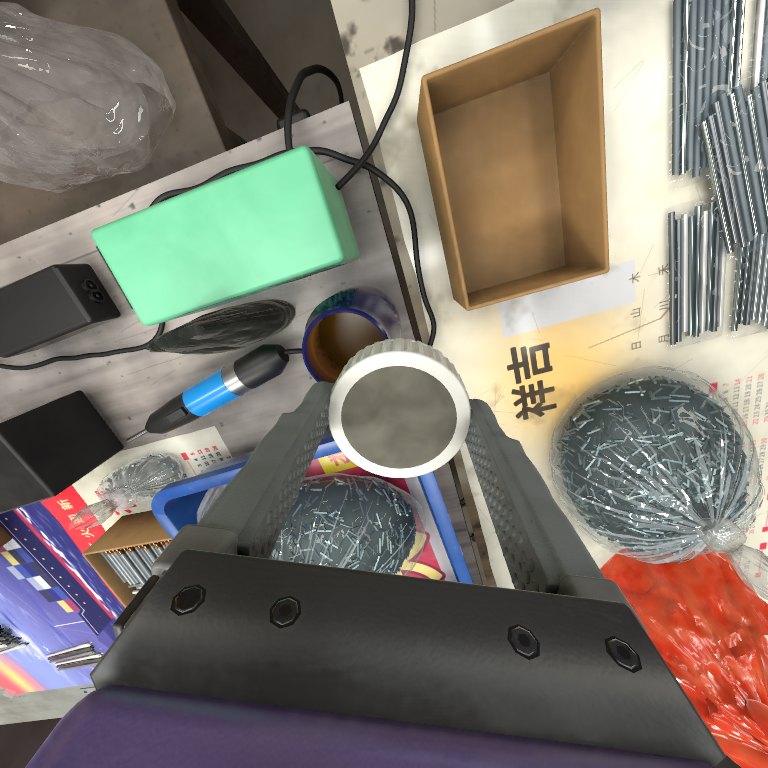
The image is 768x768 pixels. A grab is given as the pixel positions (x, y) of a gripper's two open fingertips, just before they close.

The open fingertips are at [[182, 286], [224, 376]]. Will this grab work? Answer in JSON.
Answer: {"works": true}

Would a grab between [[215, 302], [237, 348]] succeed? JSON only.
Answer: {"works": true}

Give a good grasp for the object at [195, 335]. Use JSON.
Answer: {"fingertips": [[187, 305], [218, 359]]}

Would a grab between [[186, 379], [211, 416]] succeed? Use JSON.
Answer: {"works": true}

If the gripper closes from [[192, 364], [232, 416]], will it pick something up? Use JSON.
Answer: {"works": true}

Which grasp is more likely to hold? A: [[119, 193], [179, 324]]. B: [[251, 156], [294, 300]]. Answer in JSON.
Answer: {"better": "B", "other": "off_balance"}

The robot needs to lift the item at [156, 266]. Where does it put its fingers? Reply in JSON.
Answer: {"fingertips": [[231, 168], [288, 300]]}

